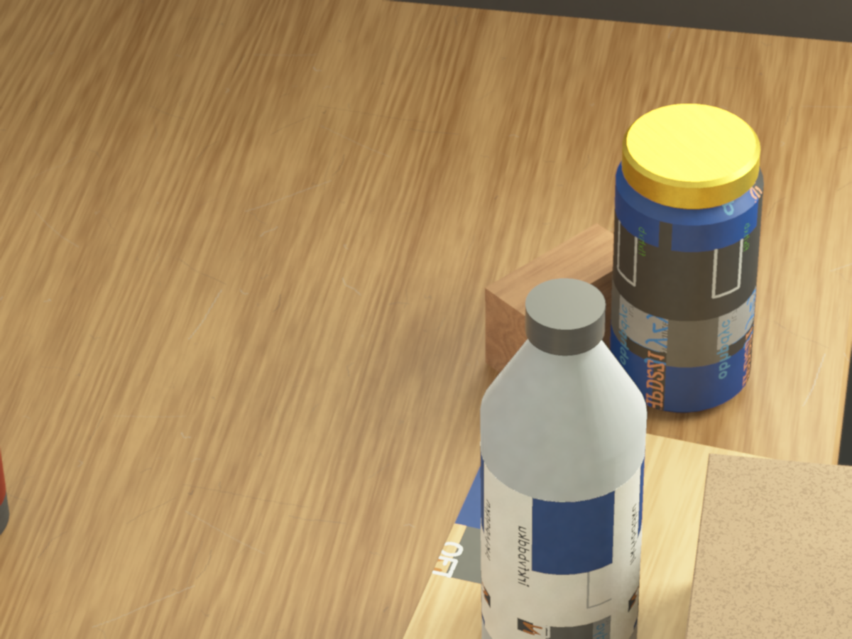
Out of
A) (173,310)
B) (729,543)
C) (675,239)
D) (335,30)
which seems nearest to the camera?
(729,543)

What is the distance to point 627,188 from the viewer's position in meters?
1.307

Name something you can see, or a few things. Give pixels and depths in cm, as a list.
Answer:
- jar (686, 255): 130.2 cm

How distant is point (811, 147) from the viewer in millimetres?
1517

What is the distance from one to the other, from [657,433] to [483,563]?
0.530ft

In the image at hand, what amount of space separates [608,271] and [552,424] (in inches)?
9.06

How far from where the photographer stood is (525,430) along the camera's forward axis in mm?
1160

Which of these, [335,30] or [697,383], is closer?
[697,383]

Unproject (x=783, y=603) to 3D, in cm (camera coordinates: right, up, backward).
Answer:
(13.7, -10.9, -117.3)

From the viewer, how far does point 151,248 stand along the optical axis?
57.62 inches

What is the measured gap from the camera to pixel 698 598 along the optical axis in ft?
3.859

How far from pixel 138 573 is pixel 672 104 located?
41.2 centimetres

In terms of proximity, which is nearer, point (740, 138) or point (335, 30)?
point (740, 138)

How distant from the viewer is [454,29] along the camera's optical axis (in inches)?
62.96

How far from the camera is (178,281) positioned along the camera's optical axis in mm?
1444

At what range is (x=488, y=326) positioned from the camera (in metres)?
1.381

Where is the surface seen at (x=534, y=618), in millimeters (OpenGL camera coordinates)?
(43, -119, -1215)

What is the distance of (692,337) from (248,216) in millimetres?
258
